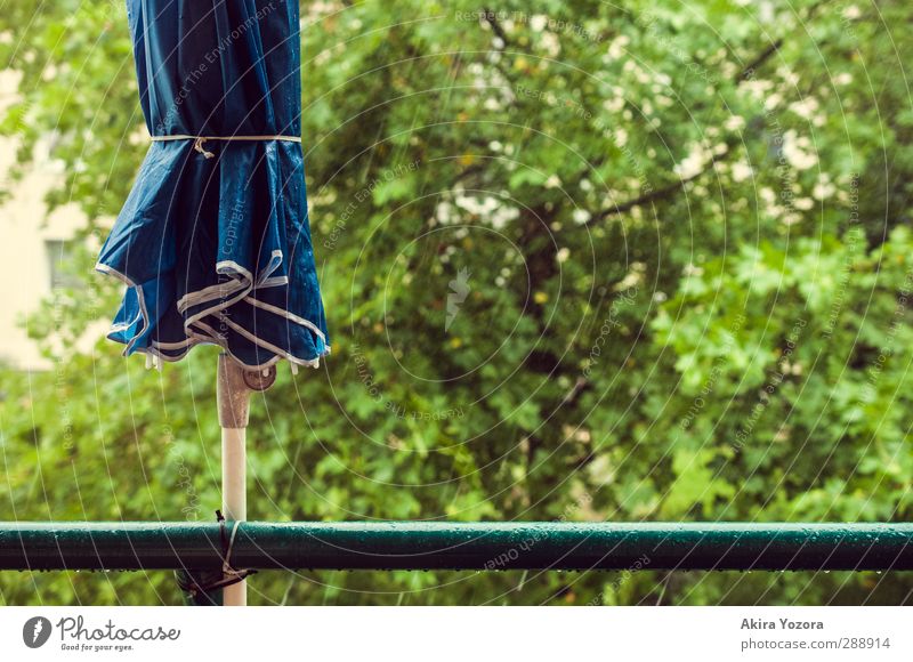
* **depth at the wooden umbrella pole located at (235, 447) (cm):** 157
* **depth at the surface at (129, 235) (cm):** 148
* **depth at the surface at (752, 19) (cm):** 233
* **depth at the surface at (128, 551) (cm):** 145
